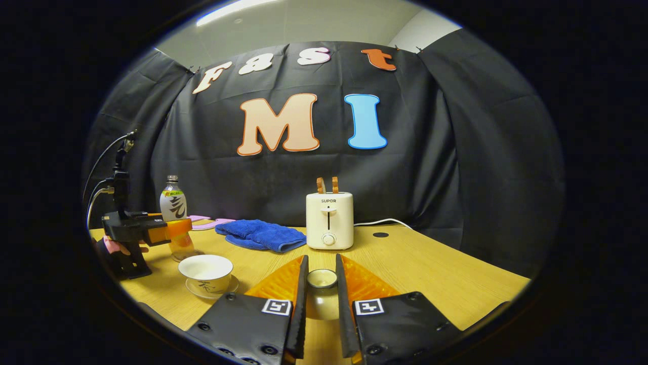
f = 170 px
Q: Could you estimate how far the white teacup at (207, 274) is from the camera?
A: around 6.2 inches
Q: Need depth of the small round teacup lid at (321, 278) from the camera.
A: around 4.5 inches
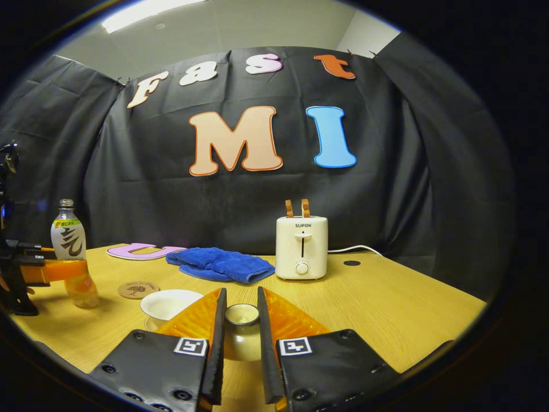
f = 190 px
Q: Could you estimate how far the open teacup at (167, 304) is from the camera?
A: around 7.0 inches
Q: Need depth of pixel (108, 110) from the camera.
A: around 27.4 inches
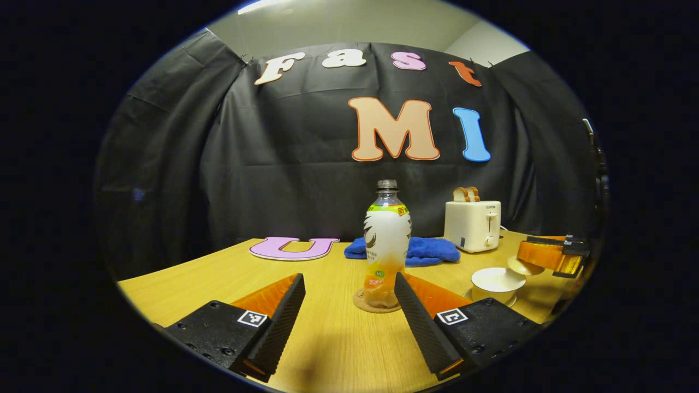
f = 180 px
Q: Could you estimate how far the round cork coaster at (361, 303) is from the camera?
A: around 9.7 inches
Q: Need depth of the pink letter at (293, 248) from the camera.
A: around 23.7 inches
